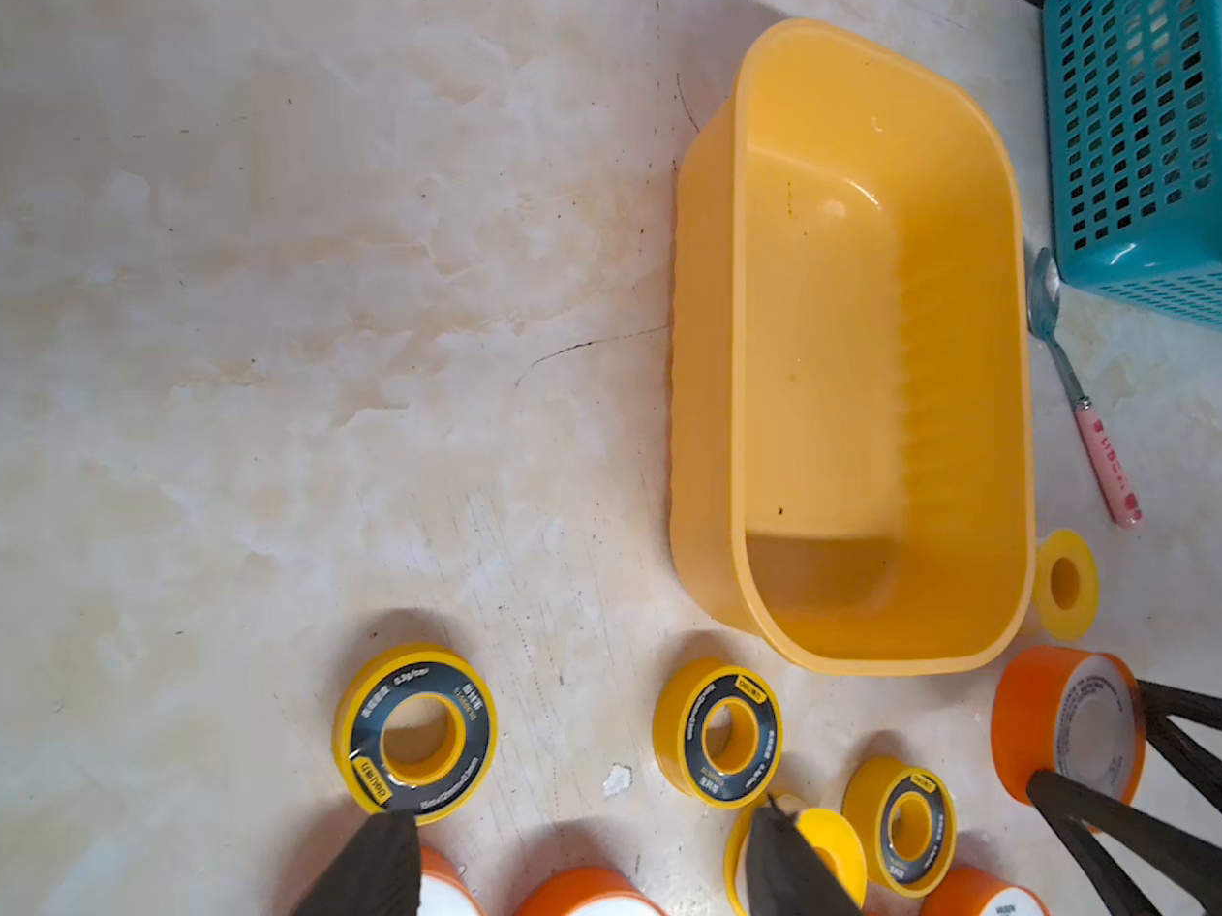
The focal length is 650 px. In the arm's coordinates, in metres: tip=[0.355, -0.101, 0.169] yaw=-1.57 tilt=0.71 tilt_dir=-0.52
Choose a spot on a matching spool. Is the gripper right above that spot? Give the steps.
Matching spool: at (712, 692)
Where the gripper would land: (406, 701)
Gap right in the picture ≈ 0.123 m
Gap up in the picture ≈ -0.005 m
Picture right, in the arm's axes = (cos(yaw), sin(yaw)) = (cos(-1.57), sin(-1.57)) = (0.001, -1.000)
Picture up, in the arm's axes = (-sin(yaw), cos(yaw)) = (1.000, 0.001)
Move = gap right × picture right + gap up × picture up = 0.123 × (0.001, -1.000) + (-0.005) × (1.000, 0.001) = (-0.005, -0.123) m
Goal = tip + move = (0.355, -0.101) + (-0.005, -0.123) = (0.350, -0.224) m
Distance to move = √((-0.005)² + (-0.123)²) = 0.123 m
Lined up (within 0.02 m)? 0.123 ≥ 0.02, so no
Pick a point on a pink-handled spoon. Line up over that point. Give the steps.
Pink-handled spoon: at (1048, 277)
Where the gripper would land: (406, 701)
Gap right in the picture ≈ 0.374 m
Gap up in the picture ≈ 0.206 m
Picture right, in the arm's axes = (cos(yaw), sin(yaw)) = (cos(-1.57), sin(-1.57)) = (0.001, -1.000)
Picture up, in the arm's axes = (-sin(yaw), cos(yaw)) = (1.000, 0.001)
Move = gap right × picture right + gap up × picture up = 0.374 × (0.001, -1.000) + 0.206 × (1.000, 0.001) = (0.206, -0.374) m
Goal = tip + move = (0.355, -0.101) + (0.206, -0.374) = (0.561, -0.475) m
Distance to move = √(0.206² + (-0.374)²) = 0.427 m
Lined up before moving (within 0.02 m)? 0.427 ≥ 0.02, so no
